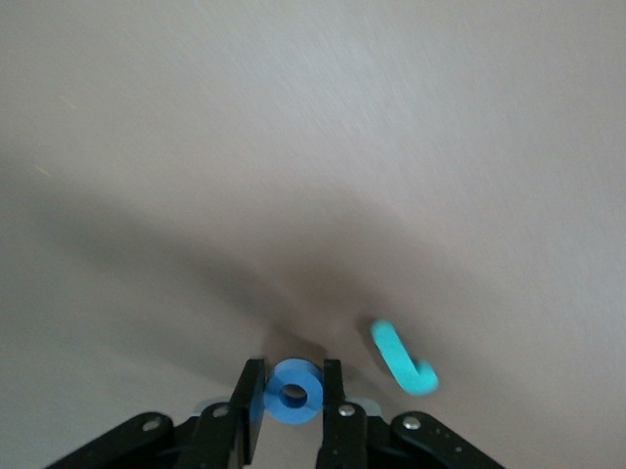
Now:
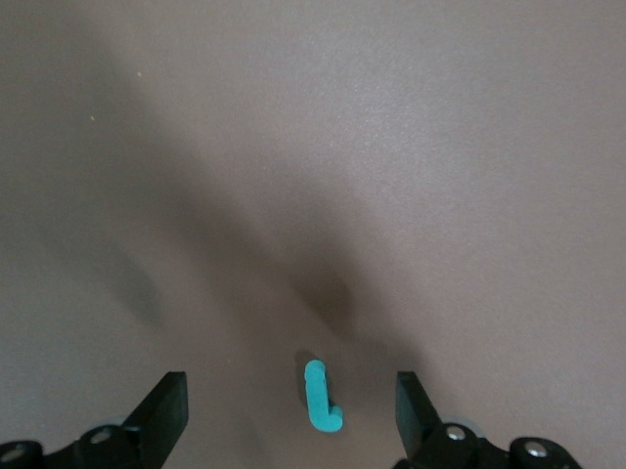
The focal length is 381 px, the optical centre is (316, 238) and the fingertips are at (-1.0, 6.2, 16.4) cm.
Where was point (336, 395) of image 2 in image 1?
[417, 350]
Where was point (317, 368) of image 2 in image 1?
[385, 329]
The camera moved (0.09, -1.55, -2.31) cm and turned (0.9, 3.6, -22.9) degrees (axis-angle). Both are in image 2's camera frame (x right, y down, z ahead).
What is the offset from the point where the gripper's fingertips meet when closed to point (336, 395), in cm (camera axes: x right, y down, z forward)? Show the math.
In image 1: (417, 350)
Lens distortion: small
Without the rotation = (417, 350) rotated by (-0.9, -3.6, 22.9) degrees = (341, 381)
Shift in y = 381 - 395 = -14 px
Pixels from centre = 381 - 238 = 143 px
Depth = (focal length × move down - pixels from centre × move ahead) / shift = (381 × (-1.55) - 143 × (-2.31)) / (-14) = (-590.55 - (-330.33)) / (-14) = -260.22 / (-14) = 18.6 cm
Right of the camera = (x - centre x) × depth / focal length = (336 - 316) × 18.6 / 381 = 1.0 cm
Down from the camera = (y - centre y) × depth / focal length = (395 - 238) × 18.6 / 381 = 7.7 cm
From the fingertips = (right, down, depth) - fingertips = (1.0, 7.7, 18.6) - (-1.0, 6.2, 16.4) = (2.0, 1.5, 2.2) cm
Is that point where the fingertips would close? no
